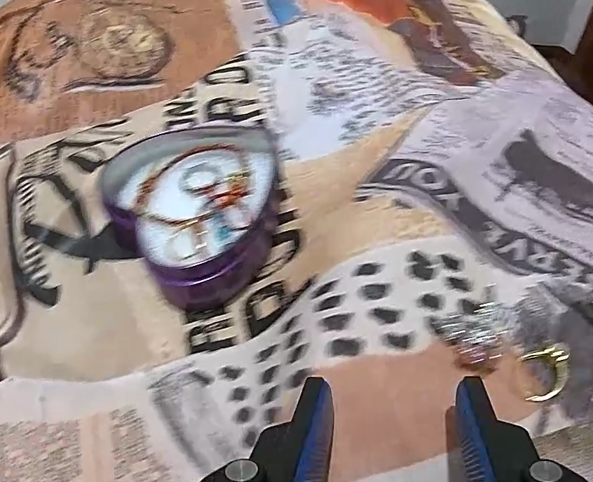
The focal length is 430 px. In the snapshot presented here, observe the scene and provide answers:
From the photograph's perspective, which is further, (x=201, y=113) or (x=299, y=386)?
(x=201, y=113)

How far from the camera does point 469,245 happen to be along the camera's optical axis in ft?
0.581

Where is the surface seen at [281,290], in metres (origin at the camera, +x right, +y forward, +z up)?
(-0.007, 0.198, -0.022)

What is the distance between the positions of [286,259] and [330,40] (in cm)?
26.1

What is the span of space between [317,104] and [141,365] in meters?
0.208

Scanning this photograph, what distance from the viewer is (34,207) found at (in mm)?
232

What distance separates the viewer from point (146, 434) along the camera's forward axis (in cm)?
15.6

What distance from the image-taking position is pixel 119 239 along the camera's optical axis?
0.226m

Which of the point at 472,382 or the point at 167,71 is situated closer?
the point at 472,382

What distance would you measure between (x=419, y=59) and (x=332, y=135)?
20.6 cm

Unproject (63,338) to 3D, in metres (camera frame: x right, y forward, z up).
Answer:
(-0.119, 0.189, -0.044)

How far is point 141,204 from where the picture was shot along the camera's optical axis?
214 millimetres

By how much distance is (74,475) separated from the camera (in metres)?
0.139

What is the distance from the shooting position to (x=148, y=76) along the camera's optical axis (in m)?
0.457

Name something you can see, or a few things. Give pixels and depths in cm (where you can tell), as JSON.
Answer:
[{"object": "purple heart-shaped tin", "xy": [195, 223], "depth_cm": 20.4}, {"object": "gold ring", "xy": [542, 374]}]

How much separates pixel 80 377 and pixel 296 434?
133 millimetres

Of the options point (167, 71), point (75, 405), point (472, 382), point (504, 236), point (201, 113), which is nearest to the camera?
point (472, 382)

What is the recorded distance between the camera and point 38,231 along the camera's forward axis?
22.3 centimetres
